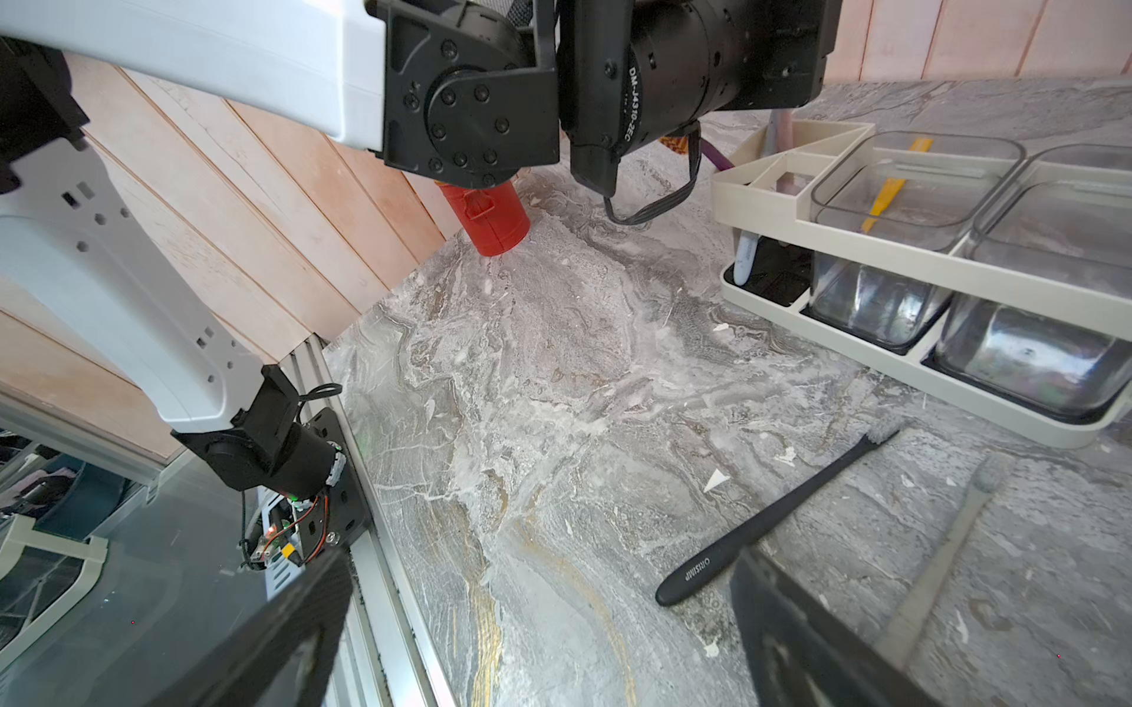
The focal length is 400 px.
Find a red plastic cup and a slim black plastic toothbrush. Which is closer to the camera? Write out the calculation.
Red plastic cup: at (490, 221), depth ≈ 55.6 cm
Slim black plastic toothbrush: at (773, 517), depth ≈ 24.9 cm
Depths: 24.9 < 55.6
Answer: slim black plastic toothbrush
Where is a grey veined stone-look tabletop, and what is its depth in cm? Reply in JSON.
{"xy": [552, 380], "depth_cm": 40.1}
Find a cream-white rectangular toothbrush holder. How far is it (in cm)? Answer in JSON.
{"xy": [756, 205], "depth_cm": 27.6}
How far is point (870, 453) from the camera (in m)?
0.25
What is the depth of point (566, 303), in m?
0.47
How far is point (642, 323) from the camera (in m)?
0.40
